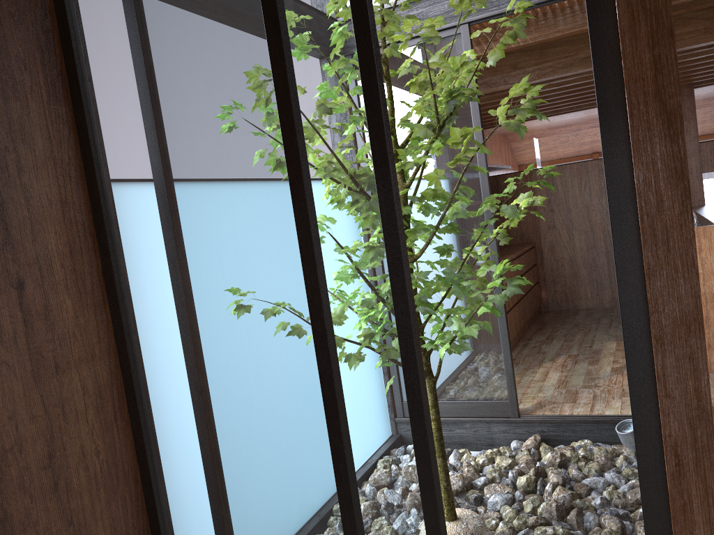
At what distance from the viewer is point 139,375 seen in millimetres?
1977

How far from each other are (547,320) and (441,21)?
15.3 ft

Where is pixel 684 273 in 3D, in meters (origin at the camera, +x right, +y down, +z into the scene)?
(0.65, 0.00, 1.27)

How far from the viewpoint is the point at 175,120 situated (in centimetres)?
178

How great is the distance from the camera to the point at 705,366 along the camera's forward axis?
128 centimetres

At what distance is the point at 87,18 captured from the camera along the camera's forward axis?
186 centimetres

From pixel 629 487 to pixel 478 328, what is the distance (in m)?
1.22

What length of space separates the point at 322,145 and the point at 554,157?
541 centimetres

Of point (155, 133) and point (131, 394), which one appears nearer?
point (155, 133)

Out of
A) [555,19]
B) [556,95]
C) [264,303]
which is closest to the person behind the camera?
[264,303]

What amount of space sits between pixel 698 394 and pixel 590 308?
5526 millimetres

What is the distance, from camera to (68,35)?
6.16ft

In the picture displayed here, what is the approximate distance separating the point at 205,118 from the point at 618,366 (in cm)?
362

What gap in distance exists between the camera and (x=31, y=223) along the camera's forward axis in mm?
1747

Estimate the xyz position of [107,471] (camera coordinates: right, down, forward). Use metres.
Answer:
(-0.80, 0.62, 1.90)

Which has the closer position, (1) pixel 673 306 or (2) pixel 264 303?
(1) pixel 673 306

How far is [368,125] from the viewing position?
1.58 meters

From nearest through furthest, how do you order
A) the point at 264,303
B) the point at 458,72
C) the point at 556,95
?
the point at 264,303
the point at 458,72
the point at 556,95

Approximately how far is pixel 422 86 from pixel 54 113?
1262 mm

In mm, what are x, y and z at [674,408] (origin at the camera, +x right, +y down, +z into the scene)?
(654, 293, 1315)

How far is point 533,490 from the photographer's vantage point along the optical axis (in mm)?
3028

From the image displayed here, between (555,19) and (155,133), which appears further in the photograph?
(555,19)

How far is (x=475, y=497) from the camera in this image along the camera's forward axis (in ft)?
9.79
